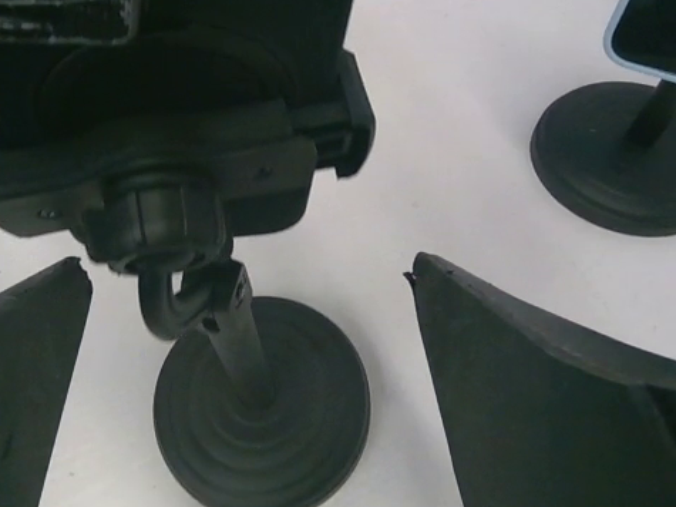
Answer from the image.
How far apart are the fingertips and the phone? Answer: Around 205 millimeters.
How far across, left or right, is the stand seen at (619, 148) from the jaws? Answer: 221 millimeters to the right.
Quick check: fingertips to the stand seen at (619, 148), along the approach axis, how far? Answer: Around 156 millimeters.
